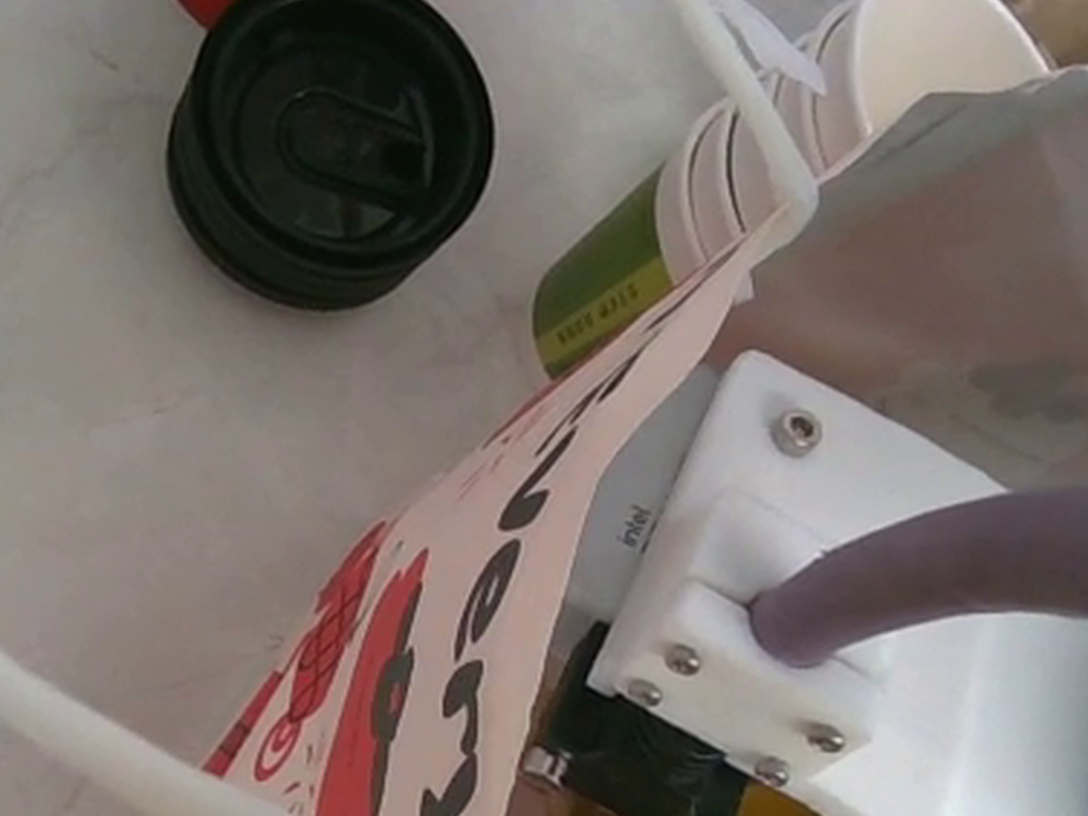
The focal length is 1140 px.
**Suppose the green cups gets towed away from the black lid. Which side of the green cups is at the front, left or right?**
Right.

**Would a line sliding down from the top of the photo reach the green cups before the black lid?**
No.

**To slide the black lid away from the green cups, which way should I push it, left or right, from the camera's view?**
Left.

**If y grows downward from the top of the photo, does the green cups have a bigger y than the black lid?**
Yes.

